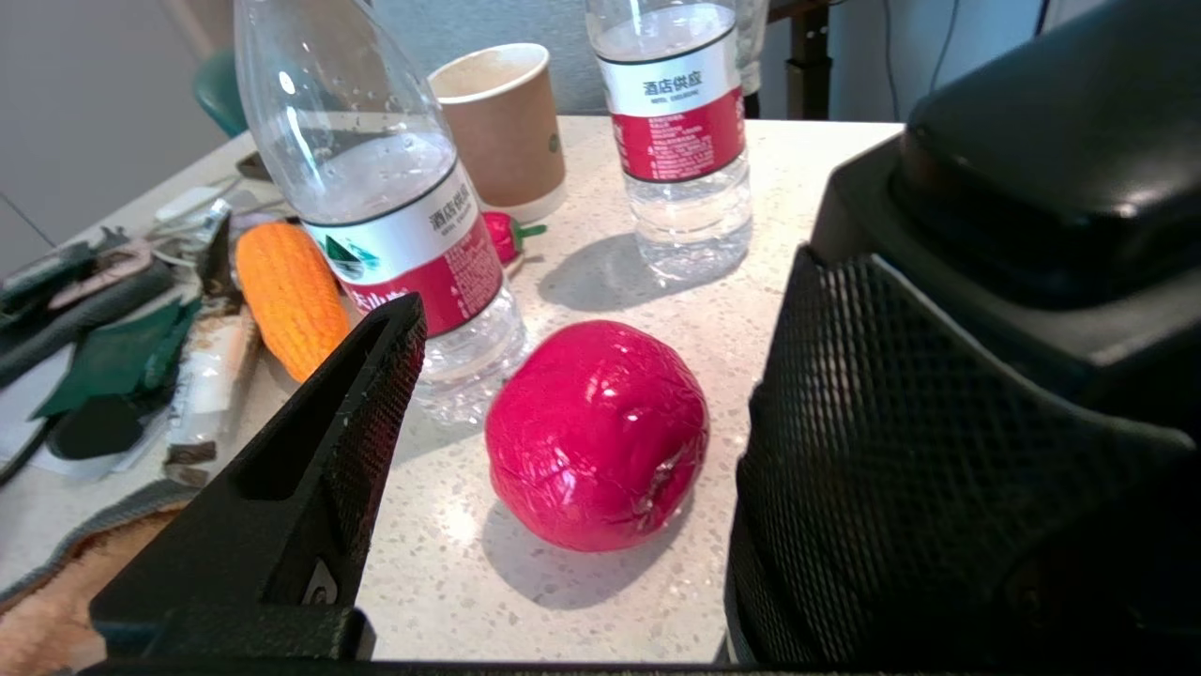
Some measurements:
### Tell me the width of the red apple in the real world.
2.8 in.

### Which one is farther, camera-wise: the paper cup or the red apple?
The paper cup.

